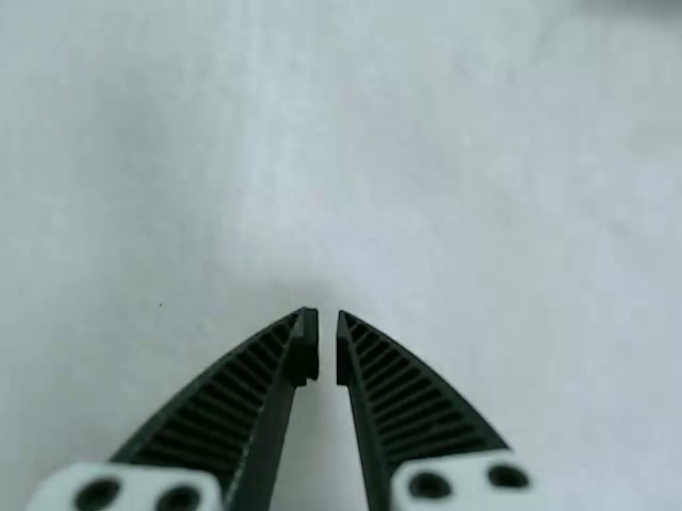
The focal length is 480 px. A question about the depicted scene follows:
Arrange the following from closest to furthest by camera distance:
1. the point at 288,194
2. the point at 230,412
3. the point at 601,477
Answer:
1. the point at 230,412
2. the point at 601,477
3. the point at 288,194

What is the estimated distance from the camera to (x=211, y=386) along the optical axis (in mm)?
98

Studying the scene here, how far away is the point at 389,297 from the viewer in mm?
140

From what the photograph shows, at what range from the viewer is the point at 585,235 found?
5.20 inches

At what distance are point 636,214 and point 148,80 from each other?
0.518 feet

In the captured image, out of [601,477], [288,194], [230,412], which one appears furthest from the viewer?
[288,194]

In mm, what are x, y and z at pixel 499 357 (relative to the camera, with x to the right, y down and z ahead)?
(43, 28, 132)

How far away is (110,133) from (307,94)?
7.0 cm

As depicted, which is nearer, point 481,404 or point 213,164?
point 481,404

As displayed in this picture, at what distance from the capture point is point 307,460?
0.458 feet

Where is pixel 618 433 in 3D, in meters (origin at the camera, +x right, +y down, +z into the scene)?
(0.072, 0.046, 0.125)

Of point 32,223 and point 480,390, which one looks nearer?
point 480,390

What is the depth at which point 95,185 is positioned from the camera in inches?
6.47

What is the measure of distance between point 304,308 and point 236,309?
0.092 ft

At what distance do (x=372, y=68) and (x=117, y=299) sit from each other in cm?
11.0

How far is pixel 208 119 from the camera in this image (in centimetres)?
15.9

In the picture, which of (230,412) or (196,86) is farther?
(196,86)

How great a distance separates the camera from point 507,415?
0.13 m

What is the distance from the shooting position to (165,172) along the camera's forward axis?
0.524 ft

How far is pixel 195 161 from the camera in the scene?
0.519 feet

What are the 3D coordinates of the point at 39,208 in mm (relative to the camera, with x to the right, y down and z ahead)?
(-105, -16, 168)

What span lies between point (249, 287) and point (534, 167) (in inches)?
3.58

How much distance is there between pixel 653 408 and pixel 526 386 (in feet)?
0.10
